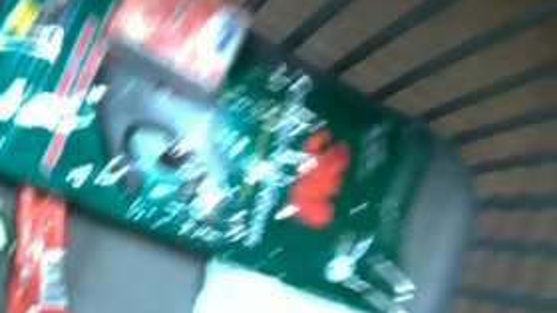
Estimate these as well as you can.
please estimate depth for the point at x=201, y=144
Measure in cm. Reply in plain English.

The estimated depth of the point at x=201, y=144 from the camera is 39.8 cm.

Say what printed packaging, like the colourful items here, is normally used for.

holding and labelling products

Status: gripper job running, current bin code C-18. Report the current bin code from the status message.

The current bin code is C-18.

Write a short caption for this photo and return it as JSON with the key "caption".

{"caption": "Blurry view of a dark green item with a red patch, near a row of dark bars"}

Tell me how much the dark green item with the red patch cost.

The photo doesn't show what the dark green item cost, so I can't tell.

